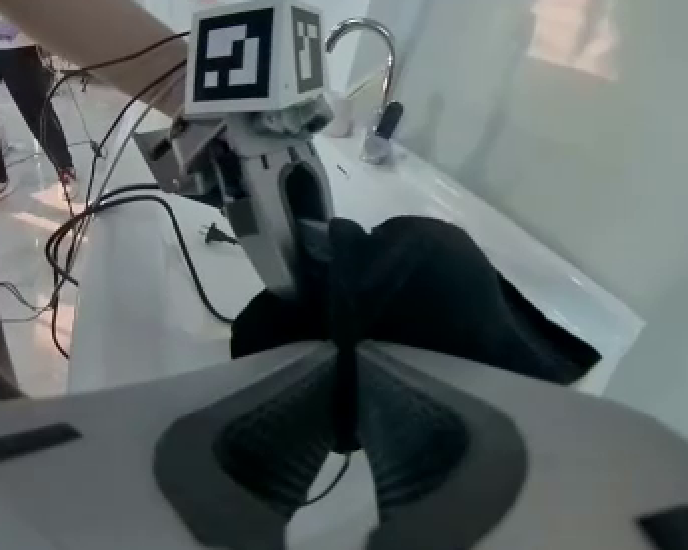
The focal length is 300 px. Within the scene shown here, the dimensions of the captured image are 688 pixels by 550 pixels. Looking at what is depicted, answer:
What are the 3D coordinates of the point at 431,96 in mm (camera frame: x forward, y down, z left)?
(590, -400, -207)

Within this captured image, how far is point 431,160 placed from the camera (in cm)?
63.0

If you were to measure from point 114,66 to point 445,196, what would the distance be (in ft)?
1.56

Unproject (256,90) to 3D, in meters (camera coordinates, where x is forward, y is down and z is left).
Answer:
(0.134, -0.095, 0.047)

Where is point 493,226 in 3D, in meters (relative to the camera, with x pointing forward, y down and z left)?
(0.428, -0.066, -0.228)

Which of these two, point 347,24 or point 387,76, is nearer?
point 347,24

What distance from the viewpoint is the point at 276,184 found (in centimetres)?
18.4

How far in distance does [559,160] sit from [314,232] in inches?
18.13

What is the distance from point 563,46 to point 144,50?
0.60 m

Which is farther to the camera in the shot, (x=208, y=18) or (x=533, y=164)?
(x=533, y=164)

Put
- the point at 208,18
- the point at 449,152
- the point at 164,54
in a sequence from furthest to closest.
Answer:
the point at 449,152, the point at 164,54, the point at 208,18

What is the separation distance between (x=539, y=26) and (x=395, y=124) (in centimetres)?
33.4

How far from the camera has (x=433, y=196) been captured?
486mm

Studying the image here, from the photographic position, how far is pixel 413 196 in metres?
0.49

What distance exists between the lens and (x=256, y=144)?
16.6cm

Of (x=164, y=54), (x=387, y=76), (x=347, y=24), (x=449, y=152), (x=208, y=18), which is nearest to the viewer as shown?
(x=208, y=18)

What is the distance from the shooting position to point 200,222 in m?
0.49

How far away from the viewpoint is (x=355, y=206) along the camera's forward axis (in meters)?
0.53

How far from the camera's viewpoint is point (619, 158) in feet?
1.10

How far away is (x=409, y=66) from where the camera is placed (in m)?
0.62

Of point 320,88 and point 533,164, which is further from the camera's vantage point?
point 533,164

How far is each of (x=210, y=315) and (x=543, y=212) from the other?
21.34 inches

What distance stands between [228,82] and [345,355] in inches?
5.85
